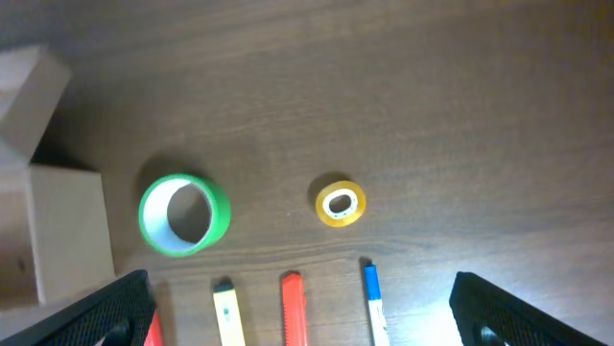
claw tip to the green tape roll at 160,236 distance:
12 inches
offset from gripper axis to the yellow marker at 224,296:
left by 4 inches, down by 8 inches
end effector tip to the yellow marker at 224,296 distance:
12 inches
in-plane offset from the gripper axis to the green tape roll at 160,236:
left by 6 inches, down by 6 inches
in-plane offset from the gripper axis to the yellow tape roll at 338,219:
right by 1 inch, then down by 5 inches
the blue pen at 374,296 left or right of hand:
right
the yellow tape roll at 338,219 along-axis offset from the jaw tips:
9 inches
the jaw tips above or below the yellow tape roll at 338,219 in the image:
below
